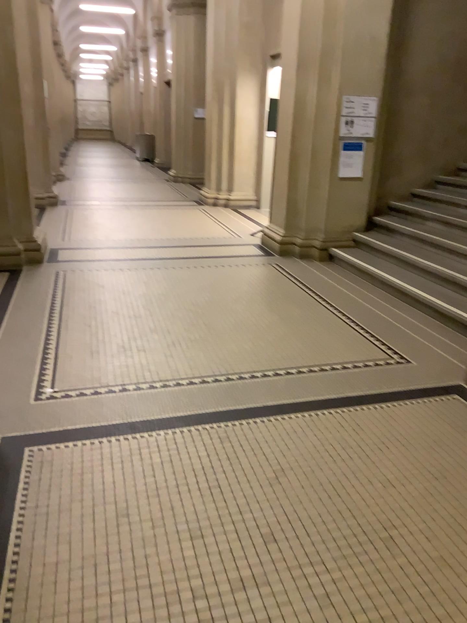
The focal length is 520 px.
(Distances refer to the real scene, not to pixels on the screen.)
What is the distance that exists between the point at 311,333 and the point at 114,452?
1.95 meters

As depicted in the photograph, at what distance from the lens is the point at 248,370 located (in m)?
3.33

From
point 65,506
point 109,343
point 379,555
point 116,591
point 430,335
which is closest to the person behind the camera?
point 116,591

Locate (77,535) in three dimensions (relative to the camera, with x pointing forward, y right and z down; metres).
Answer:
(1.95, -0.59, 0.87)

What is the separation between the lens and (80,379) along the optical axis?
3123 millimetres

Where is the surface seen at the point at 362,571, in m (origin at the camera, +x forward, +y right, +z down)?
(1.84, 0.46, 0.95)

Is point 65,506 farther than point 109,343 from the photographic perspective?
No

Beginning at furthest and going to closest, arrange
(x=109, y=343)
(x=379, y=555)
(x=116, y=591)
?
(x=109, y=343) → (x=379, y=555) → (x=116, y=591)

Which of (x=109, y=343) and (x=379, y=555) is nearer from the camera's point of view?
(x=379, y=555)

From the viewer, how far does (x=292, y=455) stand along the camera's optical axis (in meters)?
2.49

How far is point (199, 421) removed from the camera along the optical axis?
108 inches

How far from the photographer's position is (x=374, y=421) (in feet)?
9.23

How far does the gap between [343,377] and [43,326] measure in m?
2.22

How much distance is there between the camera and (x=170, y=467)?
2.36 metres

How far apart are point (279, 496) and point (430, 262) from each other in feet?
11.3

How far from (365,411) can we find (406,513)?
817mm

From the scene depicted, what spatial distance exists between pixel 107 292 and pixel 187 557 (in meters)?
3.12

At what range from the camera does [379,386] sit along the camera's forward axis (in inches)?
125

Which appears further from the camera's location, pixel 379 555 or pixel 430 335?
pixel 430 335

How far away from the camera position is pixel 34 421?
2697 millimetres

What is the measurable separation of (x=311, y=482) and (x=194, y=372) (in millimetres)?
1189

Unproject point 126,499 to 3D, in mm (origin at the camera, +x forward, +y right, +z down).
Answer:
(2152, -442, 809)

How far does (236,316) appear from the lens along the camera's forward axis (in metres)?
4.23
